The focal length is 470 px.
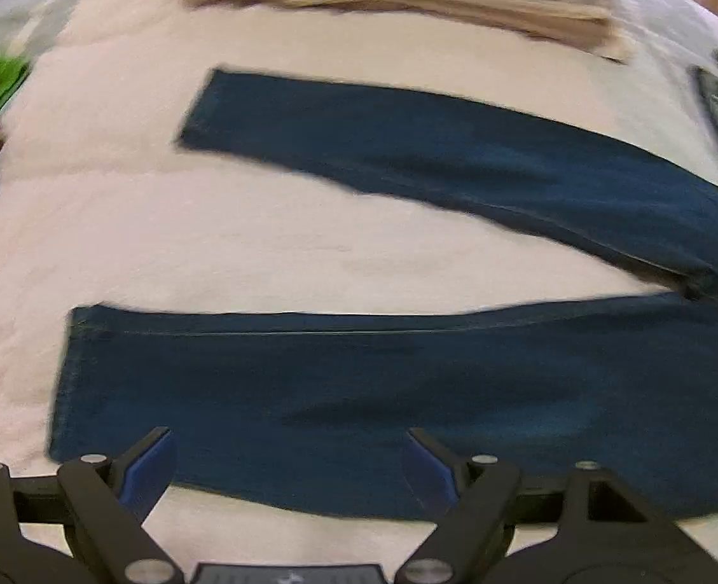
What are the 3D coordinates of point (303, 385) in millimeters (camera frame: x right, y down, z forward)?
(-41, 69, 343)

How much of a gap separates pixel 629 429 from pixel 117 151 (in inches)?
22.90

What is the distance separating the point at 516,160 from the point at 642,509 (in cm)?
49.5

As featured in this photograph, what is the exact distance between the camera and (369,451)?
323mm

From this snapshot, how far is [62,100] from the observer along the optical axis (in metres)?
0.504

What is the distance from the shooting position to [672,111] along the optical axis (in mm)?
638

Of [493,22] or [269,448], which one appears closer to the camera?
[269,448]

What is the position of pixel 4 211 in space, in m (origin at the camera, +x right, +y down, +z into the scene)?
(-0.389, -0.100, 0.414)

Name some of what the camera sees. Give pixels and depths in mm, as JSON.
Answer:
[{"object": "jeans", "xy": [462, 402], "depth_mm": 347}, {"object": "bed", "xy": [239, 256], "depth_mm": 410}]

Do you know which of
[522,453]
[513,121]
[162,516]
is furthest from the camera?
[513,121]

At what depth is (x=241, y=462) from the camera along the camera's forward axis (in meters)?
0.308

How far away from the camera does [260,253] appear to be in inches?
16.29

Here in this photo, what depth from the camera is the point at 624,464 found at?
32.4cm

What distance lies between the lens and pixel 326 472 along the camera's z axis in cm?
31.2

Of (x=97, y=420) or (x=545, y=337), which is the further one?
(x=545, y=337)

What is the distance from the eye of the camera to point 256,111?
0.509 metres

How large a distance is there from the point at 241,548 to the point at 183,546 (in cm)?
4.0

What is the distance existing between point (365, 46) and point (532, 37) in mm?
307
